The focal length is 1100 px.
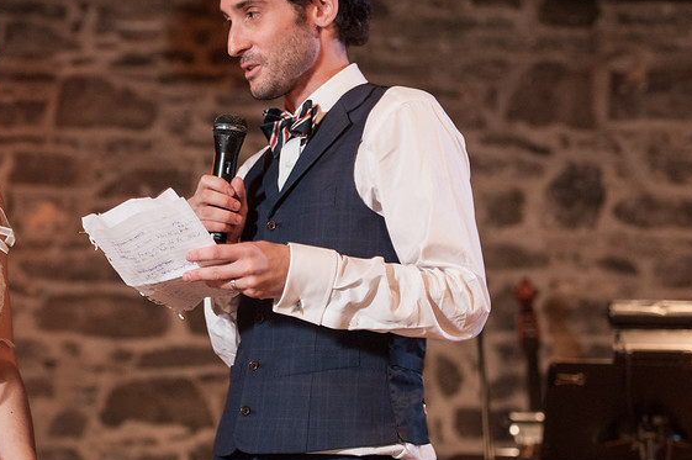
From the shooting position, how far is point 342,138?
80.7 inches

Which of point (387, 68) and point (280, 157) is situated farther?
point (387, 68)

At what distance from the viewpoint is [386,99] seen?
205cm

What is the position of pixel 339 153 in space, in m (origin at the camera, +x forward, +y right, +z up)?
(2.03, -0.01, 0.14)

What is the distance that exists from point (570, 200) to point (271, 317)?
3389 mm

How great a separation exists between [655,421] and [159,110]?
2636 mm

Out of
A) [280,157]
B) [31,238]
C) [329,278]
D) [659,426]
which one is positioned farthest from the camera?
[31,238]

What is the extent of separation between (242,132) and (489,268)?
322 centimetres

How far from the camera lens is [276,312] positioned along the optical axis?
2.00 metres

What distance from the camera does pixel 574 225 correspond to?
518 cm

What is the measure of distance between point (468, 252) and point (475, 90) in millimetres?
3343

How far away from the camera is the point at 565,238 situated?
203 inches

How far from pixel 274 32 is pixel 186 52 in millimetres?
2974

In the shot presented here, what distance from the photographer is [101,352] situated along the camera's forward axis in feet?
16.0

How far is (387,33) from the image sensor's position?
16.9ft

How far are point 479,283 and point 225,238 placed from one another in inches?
18.3

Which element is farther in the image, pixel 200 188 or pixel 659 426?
pixel 659 426

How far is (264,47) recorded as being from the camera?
2174mm

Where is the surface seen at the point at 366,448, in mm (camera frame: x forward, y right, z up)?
(1886, 34, -368)

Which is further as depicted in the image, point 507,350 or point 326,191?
point 507,350

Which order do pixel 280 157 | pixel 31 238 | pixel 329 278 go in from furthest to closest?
pixel 31 238 → pixel 280 157 → pixel 329 278

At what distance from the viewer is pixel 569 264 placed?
5.15 meters

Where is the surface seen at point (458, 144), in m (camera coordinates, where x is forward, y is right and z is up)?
(2.05, 0.21, 0.16)
